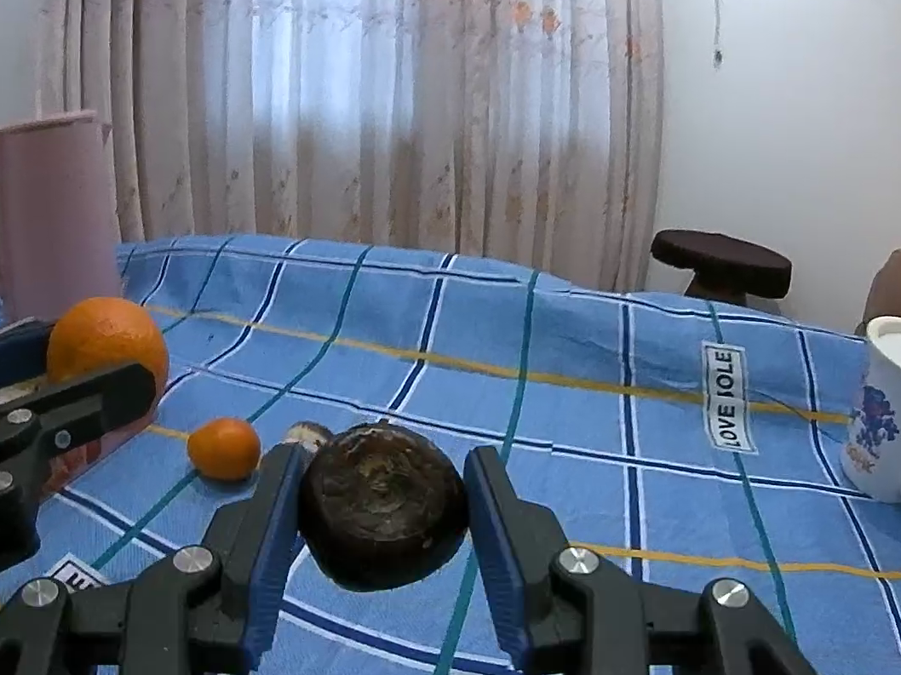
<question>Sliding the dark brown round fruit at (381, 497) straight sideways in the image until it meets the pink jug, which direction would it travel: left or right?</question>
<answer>left</answer>
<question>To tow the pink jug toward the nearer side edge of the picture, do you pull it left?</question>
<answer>yes</answer>
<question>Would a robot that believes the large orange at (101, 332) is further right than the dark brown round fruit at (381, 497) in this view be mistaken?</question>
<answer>yes</answer>
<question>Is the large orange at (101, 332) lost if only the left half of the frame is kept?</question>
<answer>no</answer>
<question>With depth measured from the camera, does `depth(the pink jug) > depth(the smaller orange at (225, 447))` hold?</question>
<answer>yes</answer>
